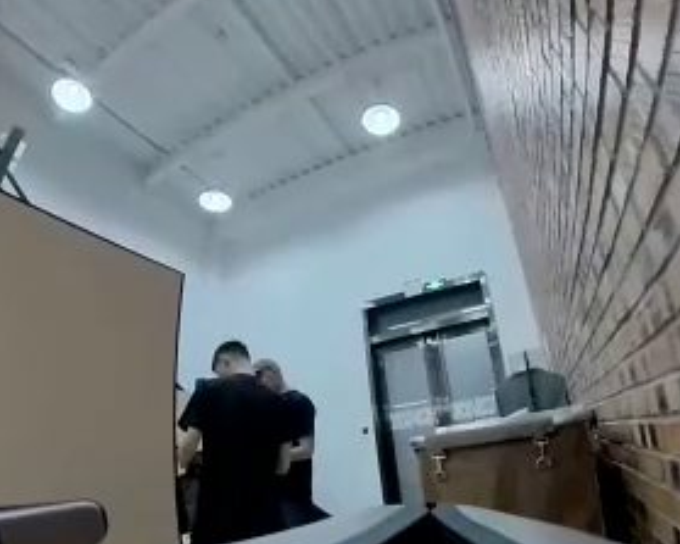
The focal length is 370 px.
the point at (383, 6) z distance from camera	13.7 ft
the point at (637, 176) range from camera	1.2 ft
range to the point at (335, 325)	17.9 ft
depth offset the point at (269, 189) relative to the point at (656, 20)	22.6 ft
